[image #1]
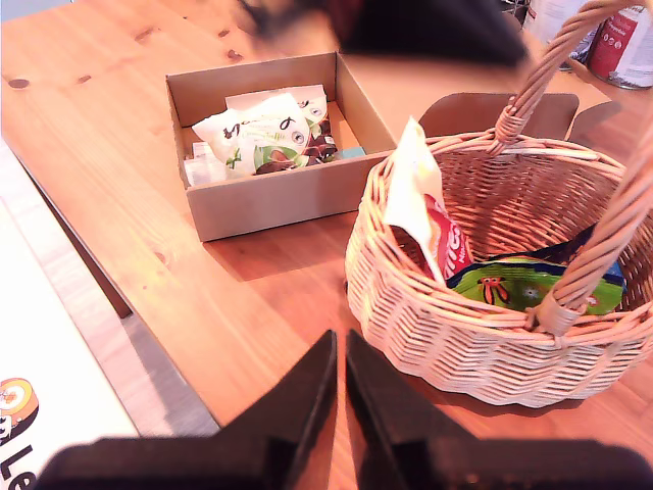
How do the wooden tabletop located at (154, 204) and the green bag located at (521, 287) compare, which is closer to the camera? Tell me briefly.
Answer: The nearer one is the green bag.
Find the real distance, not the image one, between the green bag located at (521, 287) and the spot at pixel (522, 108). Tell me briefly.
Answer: It's about 0.124 meters.
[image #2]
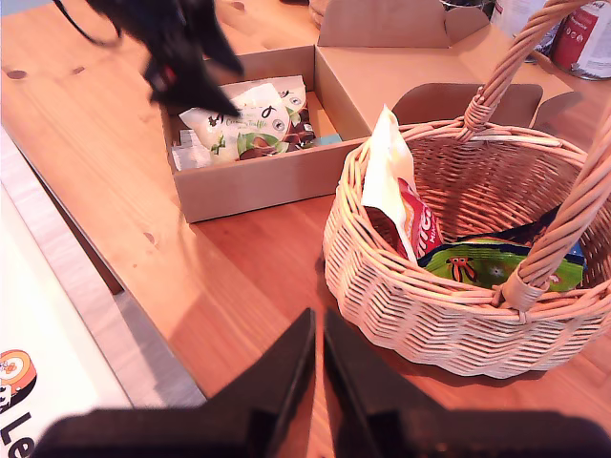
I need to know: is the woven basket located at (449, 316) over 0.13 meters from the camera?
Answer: yes
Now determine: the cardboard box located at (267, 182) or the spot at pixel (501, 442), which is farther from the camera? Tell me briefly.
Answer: The cardboard box located at (267, 182), I'd say.
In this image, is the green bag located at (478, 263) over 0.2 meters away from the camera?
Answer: yes
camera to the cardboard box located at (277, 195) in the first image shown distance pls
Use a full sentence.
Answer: The camera is 0.416 meters from the cardboard box located at (277, 195) in the first image shown.
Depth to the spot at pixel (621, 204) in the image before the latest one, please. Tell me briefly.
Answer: About 0.188 meters from the camera.
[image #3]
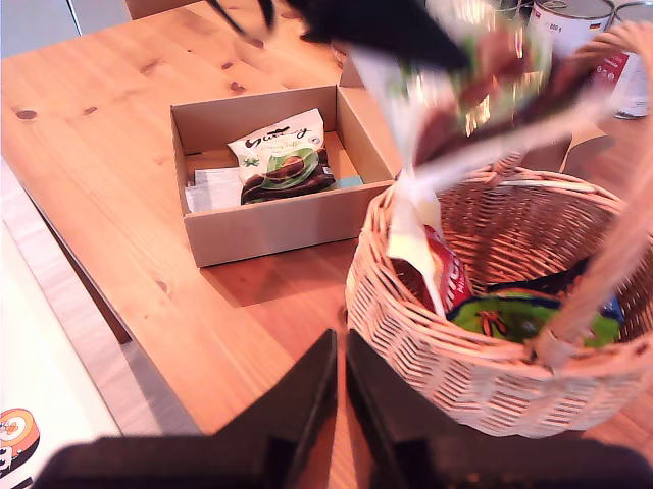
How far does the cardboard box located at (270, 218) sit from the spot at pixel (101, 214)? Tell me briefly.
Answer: It comes to 0.216 meters.
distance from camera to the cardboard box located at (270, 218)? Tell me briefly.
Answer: 0.413 meters, roughly.
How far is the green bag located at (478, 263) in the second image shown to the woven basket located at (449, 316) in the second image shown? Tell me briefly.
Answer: About 0.050 meters.
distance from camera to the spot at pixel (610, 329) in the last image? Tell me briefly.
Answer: About 0.289 meters from the camera.
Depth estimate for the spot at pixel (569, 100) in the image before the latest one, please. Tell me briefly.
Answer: I'd say 0.496 meters.
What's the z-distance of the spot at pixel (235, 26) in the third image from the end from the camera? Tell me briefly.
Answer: About 0.739 meters from the camera.
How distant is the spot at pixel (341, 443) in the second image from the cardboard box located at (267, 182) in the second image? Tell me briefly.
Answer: Roughly 0.342 meters in a straight line.
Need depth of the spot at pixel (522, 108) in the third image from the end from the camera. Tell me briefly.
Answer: About 0.318 meters.
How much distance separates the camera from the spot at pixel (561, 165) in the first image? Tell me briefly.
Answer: 0.355 meters, roughly.
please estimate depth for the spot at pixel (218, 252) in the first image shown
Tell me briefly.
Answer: Close to 0.435 meters.
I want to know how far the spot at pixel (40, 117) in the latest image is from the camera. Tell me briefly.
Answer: It's 0.637 meters away.
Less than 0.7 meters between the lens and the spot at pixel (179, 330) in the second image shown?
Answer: yes
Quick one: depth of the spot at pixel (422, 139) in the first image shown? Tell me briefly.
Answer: That's 0.313 meters.
